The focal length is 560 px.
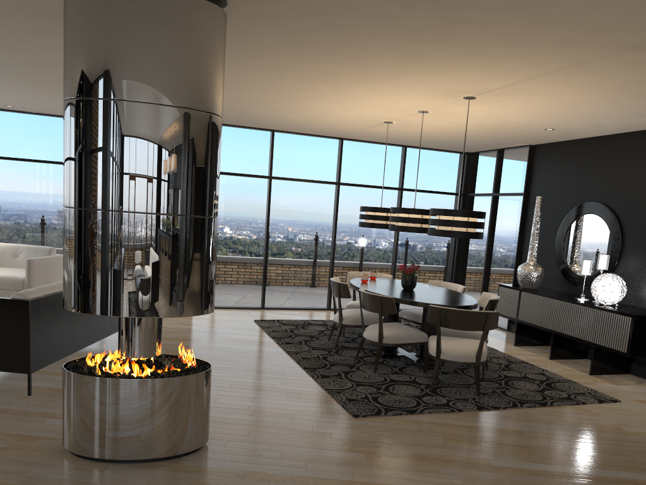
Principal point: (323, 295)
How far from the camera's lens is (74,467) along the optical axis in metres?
3.24

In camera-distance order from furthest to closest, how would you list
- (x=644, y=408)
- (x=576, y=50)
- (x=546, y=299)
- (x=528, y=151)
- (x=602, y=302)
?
1. (x=528, y=151)
2. (x=546, y=299)
3. (x=602, y=302)
4. (x=644, y=408)
5. (x=576, y=50)

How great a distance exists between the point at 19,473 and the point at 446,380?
3.77m

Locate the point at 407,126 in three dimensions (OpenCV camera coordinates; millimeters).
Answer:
(1096, -2185, 7194)

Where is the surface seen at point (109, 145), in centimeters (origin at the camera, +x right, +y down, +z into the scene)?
(-116, -81, 302)

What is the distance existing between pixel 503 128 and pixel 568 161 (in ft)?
3.83

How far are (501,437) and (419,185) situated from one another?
5.87 meters

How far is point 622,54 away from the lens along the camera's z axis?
3.70 m

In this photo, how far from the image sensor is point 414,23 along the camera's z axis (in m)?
3.39

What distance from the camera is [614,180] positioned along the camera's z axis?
663cm

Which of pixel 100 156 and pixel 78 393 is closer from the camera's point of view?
pixel 100 156

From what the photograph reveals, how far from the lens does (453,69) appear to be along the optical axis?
434 cm

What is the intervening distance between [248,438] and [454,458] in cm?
140

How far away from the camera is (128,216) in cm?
308

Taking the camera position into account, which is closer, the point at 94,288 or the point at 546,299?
the point at 94,288

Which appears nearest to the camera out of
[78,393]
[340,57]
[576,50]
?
[78,393]

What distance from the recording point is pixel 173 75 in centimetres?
304

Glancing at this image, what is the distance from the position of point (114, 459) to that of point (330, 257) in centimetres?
608

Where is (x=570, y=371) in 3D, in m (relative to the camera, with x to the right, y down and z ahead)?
(2.78, 0.85, 6.25)

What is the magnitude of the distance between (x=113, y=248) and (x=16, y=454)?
4.62 feet

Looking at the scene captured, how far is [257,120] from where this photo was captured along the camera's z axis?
7615 millimetres

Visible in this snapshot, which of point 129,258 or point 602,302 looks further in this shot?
point 602,302

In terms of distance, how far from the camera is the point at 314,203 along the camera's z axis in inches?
345
